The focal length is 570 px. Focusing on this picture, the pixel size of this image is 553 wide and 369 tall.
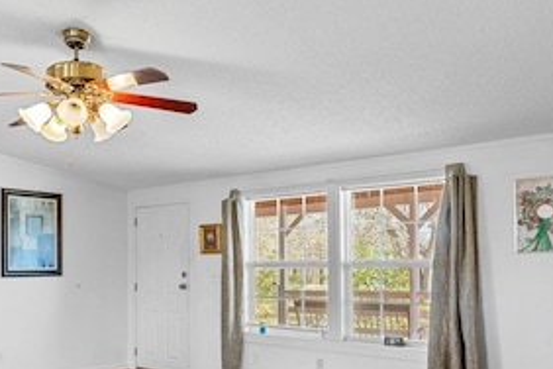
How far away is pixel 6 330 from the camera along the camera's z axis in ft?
16.9

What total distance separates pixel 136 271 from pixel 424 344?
334cm

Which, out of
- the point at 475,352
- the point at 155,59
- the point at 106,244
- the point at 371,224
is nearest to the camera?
the point at 155,59

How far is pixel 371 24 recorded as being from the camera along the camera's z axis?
9.71ft

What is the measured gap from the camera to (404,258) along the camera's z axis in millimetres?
5086

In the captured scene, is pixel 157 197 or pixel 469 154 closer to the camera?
pixel 469 154

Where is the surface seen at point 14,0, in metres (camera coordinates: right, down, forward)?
(-1.24, -0.87, 2.61)

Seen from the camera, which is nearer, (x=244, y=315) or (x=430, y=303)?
(x=430, y=303)

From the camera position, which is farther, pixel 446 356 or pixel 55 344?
pixel 55 344

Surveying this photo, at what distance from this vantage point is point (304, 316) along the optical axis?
5.47 meters

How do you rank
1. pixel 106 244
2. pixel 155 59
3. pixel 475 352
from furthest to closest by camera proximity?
pixel 106 244 → pixel 475 352 → pixel 155 59

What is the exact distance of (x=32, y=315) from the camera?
5419mm

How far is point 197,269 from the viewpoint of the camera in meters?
6.10

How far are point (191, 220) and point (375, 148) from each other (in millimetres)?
2226

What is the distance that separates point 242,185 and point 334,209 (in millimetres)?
1023

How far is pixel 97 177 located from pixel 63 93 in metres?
3.56

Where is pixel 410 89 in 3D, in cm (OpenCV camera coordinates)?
(74, -53, 371)

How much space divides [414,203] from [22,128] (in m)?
3.35

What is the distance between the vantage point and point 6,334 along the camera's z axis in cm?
514

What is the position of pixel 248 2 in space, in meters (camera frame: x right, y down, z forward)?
(-0.15, -0.80, 2.71)

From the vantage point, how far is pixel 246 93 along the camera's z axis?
12.4 ft

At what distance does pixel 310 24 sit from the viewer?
293 centimetres

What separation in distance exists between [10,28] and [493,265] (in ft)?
12.2
